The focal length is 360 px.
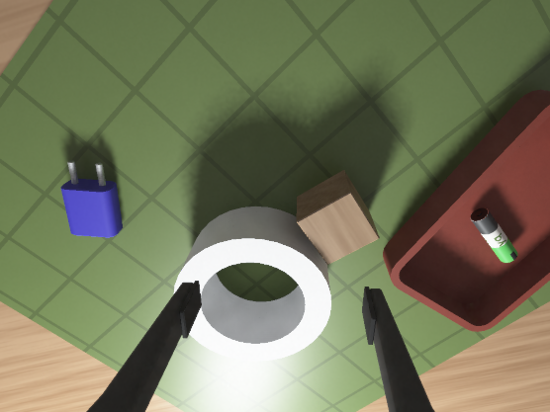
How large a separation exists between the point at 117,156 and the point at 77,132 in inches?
1.16

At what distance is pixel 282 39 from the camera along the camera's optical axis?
231mm

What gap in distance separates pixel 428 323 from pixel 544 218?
13.4 centimetres

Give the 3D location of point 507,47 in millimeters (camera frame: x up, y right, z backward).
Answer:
(102, 150, -222)

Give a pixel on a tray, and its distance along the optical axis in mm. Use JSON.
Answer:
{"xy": [528, 205], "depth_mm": 265}

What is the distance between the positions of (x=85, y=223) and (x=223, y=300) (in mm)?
119

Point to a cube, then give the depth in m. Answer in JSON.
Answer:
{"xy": [335, 217], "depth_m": 0.238}

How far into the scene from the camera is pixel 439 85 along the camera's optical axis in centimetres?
23.6

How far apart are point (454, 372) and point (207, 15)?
1.262ft

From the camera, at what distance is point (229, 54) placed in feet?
0.78

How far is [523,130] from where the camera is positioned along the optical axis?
21.6 cm

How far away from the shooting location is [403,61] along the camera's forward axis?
0.23 m

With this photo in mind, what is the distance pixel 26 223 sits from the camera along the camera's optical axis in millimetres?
304

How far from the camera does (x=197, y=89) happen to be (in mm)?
249

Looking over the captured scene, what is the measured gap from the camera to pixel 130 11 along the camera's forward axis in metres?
0.23

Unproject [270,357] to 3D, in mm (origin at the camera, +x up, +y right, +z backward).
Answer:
(-120, -3, -288)

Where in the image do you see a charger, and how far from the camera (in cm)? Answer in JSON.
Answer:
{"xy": [92, 205], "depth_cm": 27.0}

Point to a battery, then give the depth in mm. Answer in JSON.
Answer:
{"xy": [494, 234], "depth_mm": 262}
